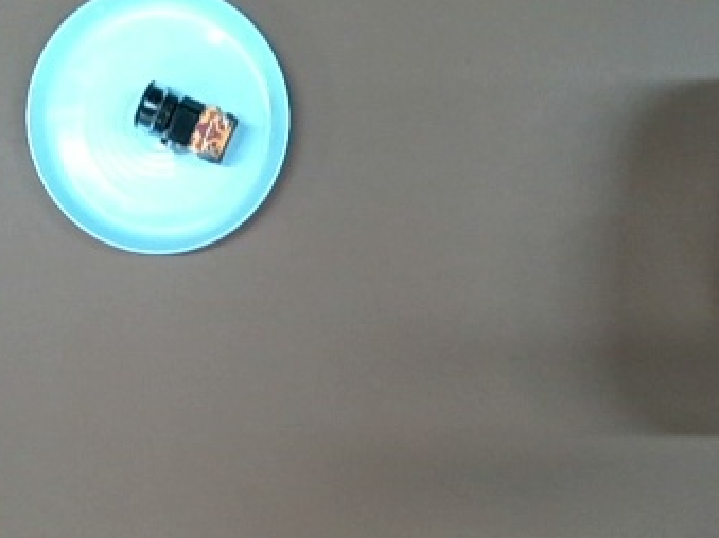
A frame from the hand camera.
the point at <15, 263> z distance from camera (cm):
59
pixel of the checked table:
not in view
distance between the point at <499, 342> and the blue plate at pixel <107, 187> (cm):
31
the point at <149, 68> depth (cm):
59
